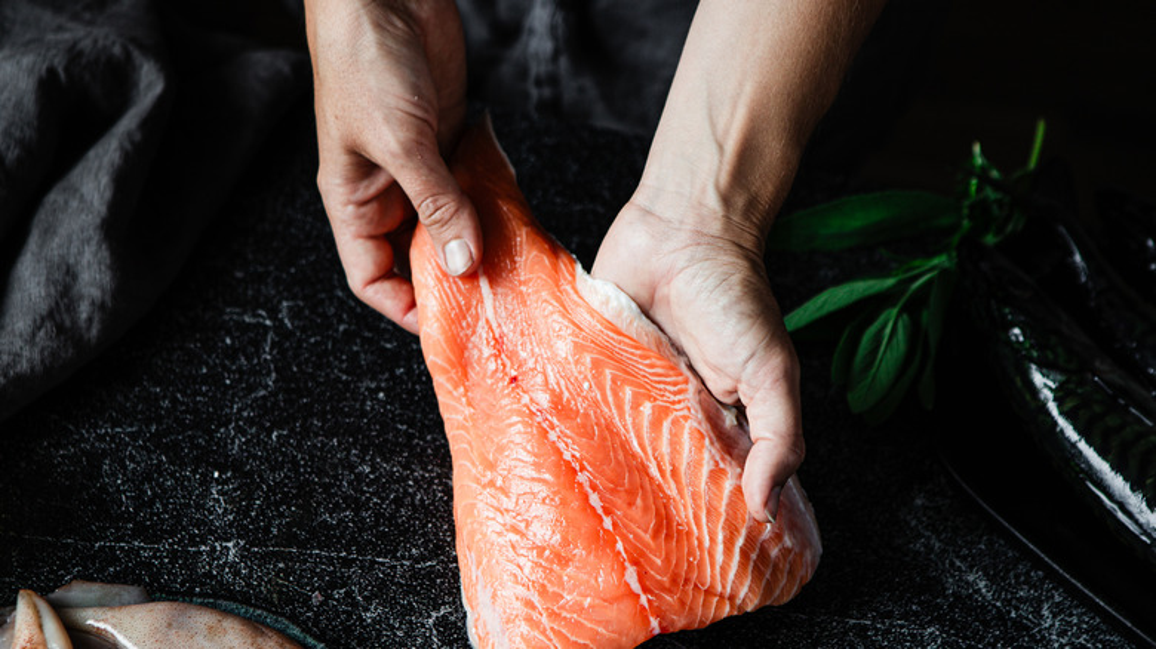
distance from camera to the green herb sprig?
51.7 cm
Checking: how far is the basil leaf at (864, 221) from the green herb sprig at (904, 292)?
3.5 cm
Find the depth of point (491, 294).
46.2 cm
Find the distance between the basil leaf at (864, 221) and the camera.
52.4 cm
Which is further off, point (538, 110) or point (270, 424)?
point (538, 110)
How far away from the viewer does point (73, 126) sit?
55.4 cm
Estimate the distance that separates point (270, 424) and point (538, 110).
22.8 cm
